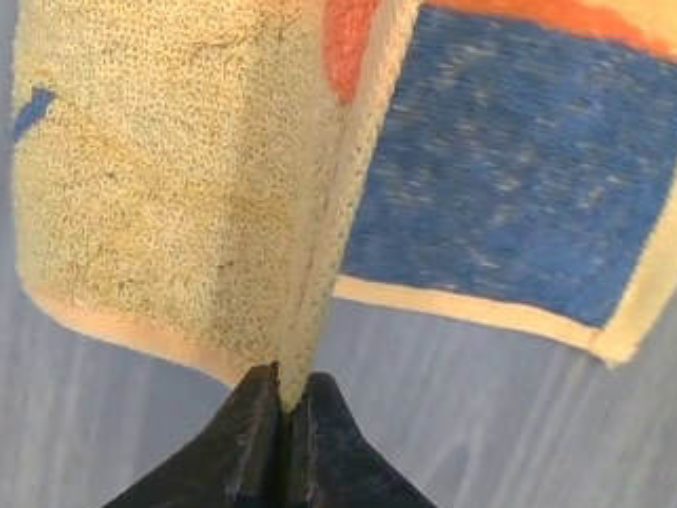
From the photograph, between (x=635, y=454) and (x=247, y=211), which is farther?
(x=635, y=454)

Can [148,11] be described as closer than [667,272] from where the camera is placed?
Yes

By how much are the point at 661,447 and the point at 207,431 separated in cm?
14.9

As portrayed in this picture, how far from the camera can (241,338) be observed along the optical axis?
0.181 m

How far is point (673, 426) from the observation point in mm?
211

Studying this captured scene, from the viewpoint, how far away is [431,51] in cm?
17.0

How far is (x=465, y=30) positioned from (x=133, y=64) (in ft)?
0.219

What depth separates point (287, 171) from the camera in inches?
6.61

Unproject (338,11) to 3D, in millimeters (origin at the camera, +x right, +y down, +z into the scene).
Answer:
(0, -45, 156)

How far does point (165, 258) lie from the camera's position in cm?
17.8

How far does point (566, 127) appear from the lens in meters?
0.179

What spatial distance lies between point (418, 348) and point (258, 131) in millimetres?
67

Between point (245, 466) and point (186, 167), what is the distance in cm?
9.1

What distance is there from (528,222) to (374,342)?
46 mm

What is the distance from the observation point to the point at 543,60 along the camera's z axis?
0.567 feet

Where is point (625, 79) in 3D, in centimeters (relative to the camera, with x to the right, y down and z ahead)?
(6.0, -3.7, 17.6)

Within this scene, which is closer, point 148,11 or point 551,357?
point 148,11

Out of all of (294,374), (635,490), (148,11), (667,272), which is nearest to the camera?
(294,374)

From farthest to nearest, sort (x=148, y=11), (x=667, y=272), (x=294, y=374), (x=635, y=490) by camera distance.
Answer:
(x=635, y=490)
(x=667, y=272)
(x=148, y=11)
(x=294, y=374)

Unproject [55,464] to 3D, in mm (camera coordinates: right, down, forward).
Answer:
(-72, 54, 207)

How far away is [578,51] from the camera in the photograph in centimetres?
17.3

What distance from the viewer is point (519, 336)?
199mm

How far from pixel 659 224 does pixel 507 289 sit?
1.46 inches
